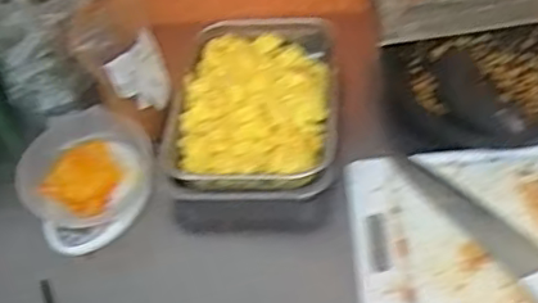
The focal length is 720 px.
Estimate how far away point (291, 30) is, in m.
0.886
